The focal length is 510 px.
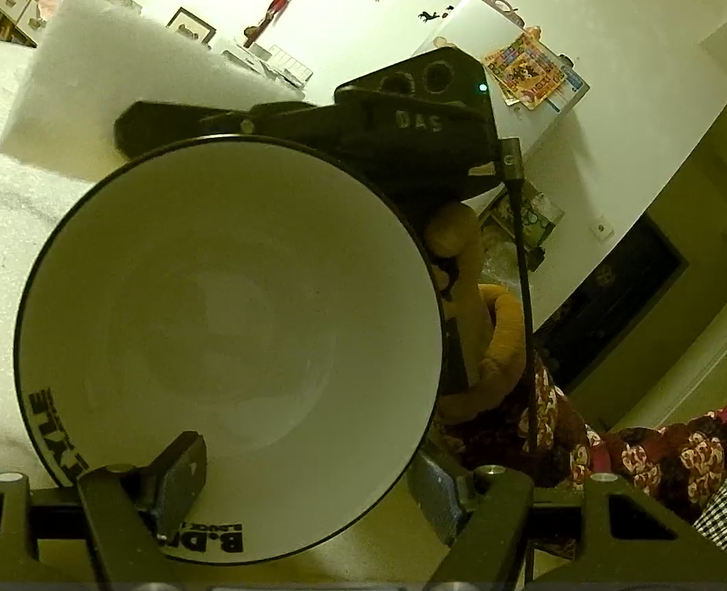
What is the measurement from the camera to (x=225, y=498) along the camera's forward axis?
0.127 metres

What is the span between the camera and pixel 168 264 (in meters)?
0.122

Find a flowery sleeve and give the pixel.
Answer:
(682,449)

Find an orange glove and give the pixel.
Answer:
(462, 291)

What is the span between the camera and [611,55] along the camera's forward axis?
2.099m

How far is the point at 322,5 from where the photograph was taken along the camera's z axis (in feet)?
7.996

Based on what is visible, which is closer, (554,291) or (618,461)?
(618,461)

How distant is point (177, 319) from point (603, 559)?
0.372ft

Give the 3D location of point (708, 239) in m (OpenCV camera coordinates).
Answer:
(2.199, -0.377, 2.657)

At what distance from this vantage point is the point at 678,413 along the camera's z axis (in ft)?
8.486

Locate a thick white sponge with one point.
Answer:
(113, 72)

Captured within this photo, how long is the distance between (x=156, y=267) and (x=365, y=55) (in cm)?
262.6

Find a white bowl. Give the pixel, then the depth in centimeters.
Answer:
[226, 346], 13.4 centimeters

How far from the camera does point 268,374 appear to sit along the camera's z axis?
0.449 ft

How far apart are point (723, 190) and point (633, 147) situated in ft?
3.394

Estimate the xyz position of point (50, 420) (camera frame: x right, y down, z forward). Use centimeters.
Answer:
(-7.6, 3.0, 10.4)

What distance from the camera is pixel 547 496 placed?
0.289 feet

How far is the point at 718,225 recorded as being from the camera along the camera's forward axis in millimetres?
2619

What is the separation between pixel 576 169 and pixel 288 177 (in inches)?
95.44

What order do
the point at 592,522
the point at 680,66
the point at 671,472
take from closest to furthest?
the point at 592,522 < the point at 671,472 < the point at 680,66

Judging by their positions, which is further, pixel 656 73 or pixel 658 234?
pixel 658 234
